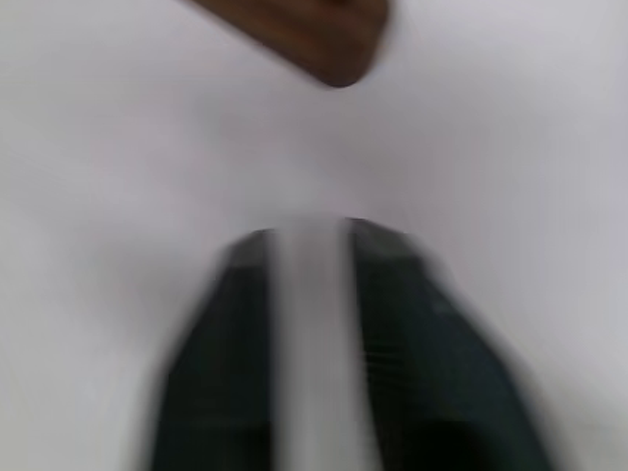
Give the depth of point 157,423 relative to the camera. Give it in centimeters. approx. 6.7 centimeters
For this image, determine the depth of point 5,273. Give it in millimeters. approx. 114 millimeters
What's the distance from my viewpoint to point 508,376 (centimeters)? approx. 7.1 centimeters
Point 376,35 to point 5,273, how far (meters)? approx. 0.097 meters
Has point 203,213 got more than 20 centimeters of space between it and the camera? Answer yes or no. no
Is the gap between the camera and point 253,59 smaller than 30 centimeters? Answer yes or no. yes
